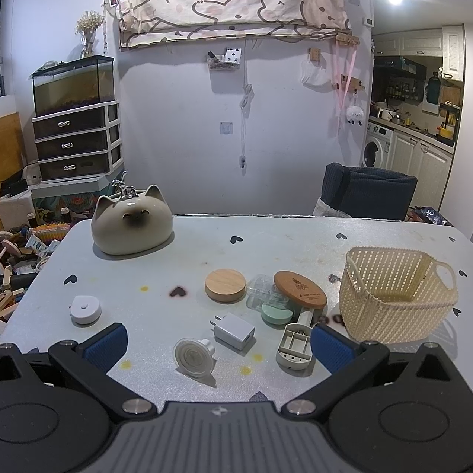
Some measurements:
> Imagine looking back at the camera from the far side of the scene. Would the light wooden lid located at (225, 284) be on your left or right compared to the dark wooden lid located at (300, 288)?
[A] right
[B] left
A
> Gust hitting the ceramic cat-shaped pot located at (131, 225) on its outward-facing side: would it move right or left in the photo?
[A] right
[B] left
A
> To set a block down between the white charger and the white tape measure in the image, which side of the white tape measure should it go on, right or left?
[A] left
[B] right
B
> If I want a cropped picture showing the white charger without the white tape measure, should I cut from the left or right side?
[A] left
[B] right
A
